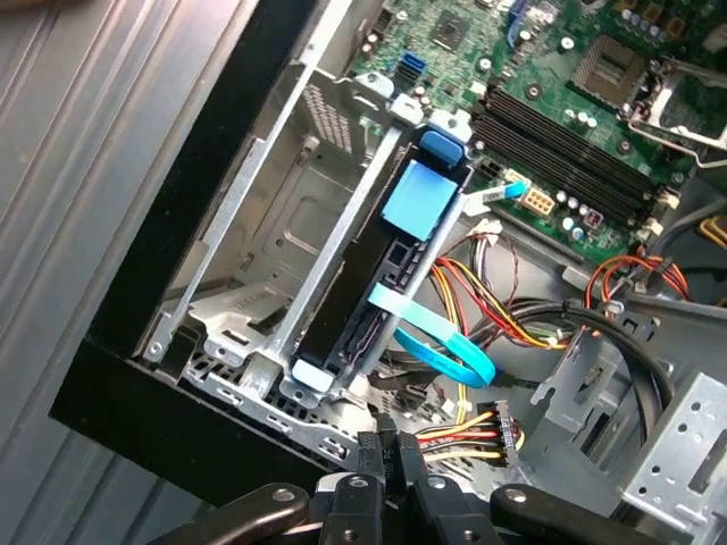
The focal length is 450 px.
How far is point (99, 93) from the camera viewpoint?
33.7 centimetres

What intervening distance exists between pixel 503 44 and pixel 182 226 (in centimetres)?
26.6

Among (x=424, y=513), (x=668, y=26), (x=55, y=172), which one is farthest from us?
(x=55, y=172)

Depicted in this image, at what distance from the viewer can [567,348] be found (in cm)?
28.5

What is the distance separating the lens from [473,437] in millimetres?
167

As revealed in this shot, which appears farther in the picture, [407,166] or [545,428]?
[545,428]

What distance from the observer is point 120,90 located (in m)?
0.337

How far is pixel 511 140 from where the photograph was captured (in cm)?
31.3

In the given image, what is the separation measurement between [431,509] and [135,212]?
1.074ft

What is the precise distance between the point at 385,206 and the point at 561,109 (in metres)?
0.208

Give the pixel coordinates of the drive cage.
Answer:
(243, 283)

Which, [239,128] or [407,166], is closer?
[239,128]

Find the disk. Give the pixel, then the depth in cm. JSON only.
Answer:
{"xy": [381, 266], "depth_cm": 18.6}

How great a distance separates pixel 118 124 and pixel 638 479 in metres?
0.393

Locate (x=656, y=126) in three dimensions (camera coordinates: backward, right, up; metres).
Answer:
(-0.306, 0.201, 0.105)

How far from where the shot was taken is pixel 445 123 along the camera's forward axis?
0.579ft

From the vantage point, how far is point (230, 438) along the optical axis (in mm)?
171

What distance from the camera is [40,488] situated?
0.359m

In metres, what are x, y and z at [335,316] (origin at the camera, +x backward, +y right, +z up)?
(-0.188, -0.012, -0.016)
